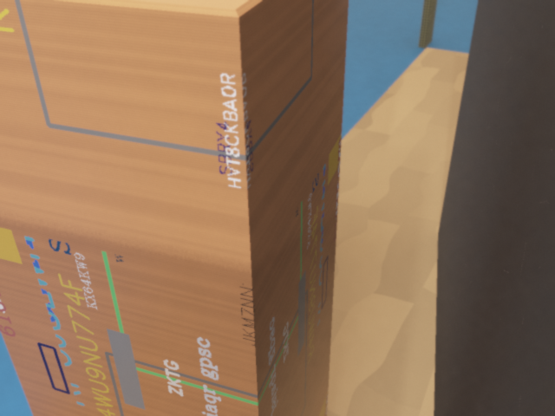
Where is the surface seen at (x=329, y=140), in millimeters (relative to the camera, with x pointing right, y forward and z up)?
(13, 148, 17)

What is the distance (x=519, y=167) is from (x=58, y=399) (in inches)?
5.11

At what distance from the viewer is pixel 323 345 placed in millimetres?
194

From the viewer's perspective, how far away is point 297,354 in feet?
0.52

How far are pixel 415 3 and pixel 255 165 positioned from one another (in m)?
4.26

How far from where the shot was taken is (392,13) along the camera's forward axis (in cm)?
381.5

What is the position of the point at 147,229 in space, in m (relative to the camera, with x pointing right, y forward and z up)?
(-0.024, 0.111, -0.004)

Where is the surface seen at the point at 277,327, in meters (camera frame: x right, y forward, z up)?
(0.000, 0.133, -0.027)

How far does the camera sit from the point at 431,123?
472 millimetres

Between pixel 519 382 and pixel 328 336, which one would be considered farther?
pixel 328 336

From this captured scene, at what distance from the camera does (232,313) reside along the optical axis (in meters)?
0.12

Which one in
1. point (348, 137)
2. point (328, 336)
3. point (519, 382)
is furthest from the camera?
point (348, 137)

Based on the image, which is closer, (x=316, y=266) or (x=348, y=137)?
(x=316, y=266)

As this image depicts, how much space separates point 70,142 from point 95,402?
78mm

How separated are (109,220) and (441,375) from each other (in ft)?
0.55

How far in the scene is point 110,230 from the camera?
4.52 inches

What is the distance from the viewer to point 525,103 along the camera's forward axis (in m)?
0.13

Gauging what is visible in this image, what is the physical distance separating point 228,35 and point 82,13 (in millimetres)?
24

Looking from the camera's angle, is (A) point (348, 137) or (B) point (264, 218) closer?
(B) point (264, 218)

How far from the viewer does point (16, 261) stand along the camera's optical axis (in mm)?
131

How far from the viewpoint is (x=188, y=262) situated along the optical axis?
11.2 cm

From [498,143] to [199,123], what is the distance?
9.9 cm

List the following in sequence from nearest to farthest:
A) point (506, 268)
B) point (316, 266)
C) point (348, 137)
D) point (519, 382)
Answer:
point (519, 382)
point (506, 268)
point (316, 266)
point (348, 137)
